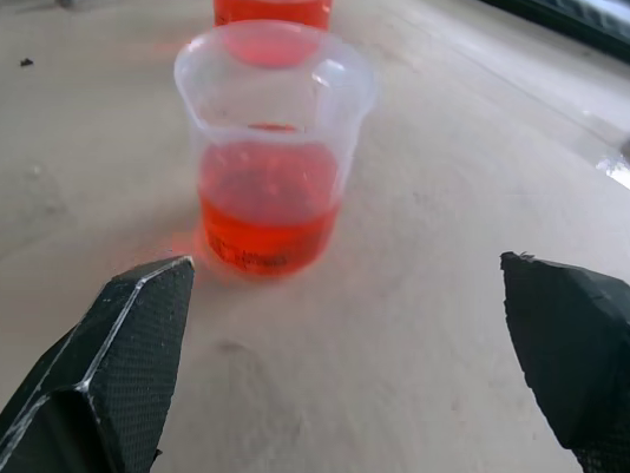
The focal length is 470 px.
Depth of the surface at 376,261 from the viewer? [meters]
0.220 meters
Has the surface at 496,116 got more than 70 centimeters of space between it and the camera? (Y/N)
N
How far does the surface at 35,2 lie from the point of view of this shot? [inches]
13.2 inches
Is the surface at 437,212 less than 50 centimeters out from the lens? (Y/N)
Y
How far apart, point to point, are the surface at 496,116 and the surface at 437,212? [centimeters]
11.0 centimeters
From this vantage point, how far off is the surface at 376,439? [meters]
0.167 meters
